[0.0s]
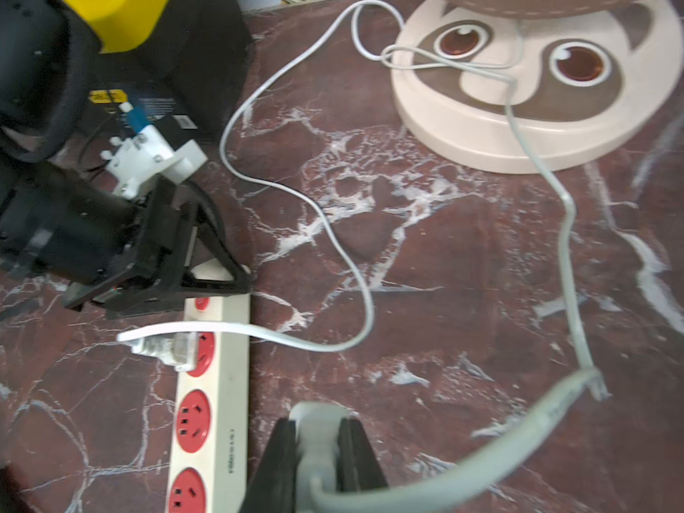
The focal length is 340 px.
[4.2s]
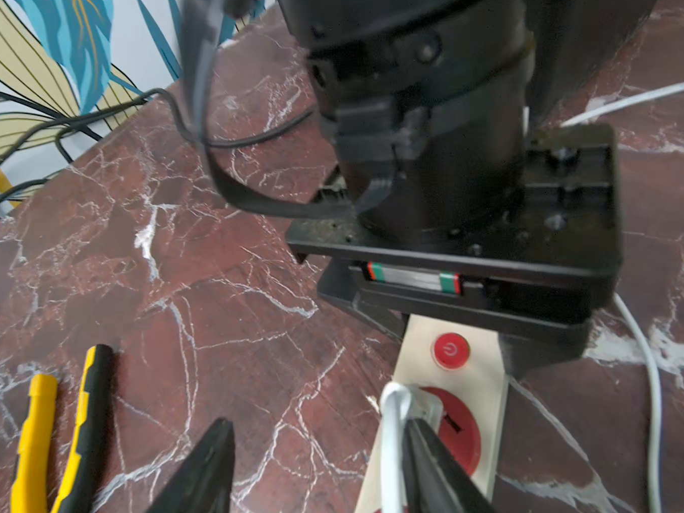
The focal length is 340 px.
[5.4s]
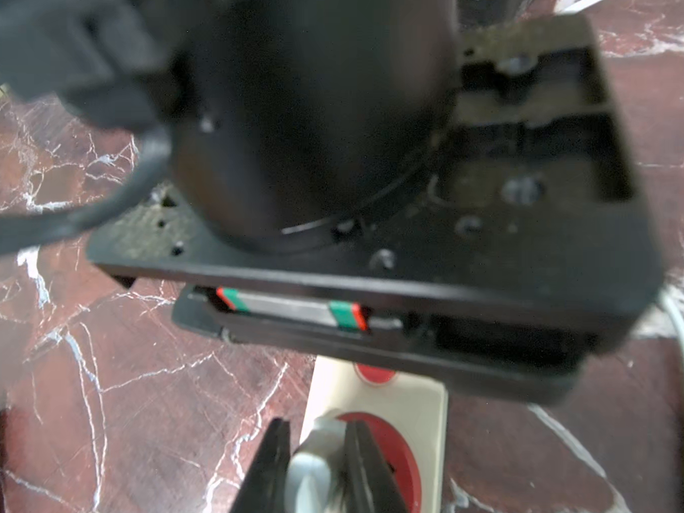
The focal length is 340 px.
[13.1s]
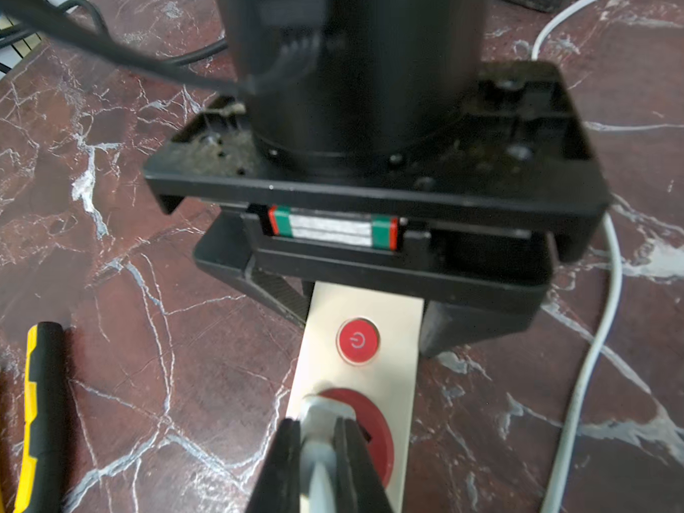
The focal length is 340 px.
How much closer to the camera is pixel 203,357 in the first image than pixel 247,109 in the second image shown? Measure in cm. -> 12.8
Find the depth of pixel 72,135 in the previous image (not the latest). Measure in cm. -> 27.1
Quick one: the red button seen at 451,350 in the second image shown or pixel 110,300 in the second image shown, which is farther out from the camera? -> pixel 110,300 in the second image shown
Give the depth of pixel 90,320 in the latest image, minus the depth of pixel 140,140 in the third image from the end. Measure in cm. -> -20.1
